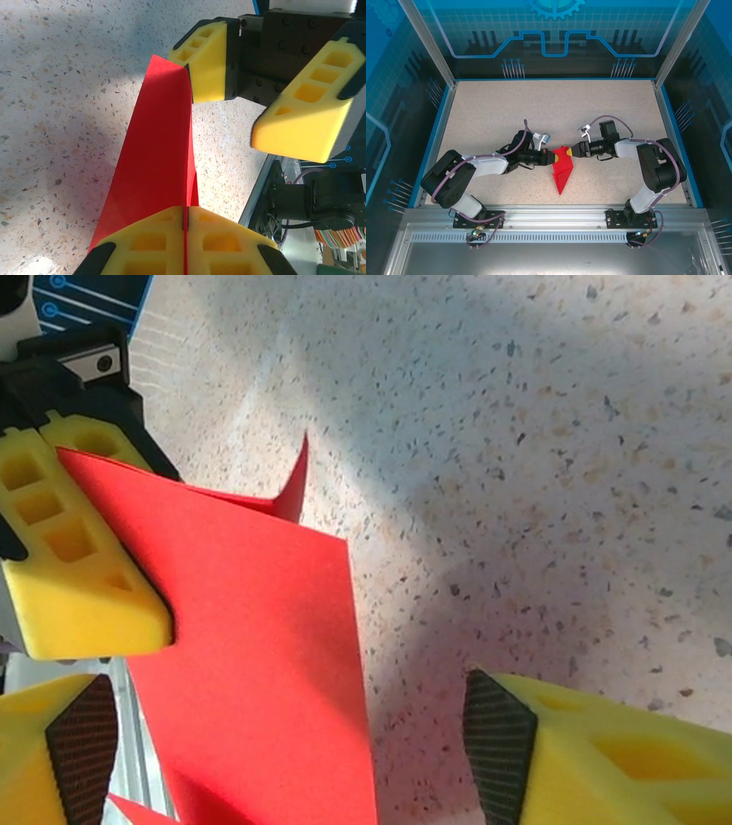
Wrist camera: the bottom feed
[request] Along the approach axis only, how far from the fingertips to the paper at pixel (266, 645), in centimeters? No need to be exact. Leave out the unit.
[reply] 2
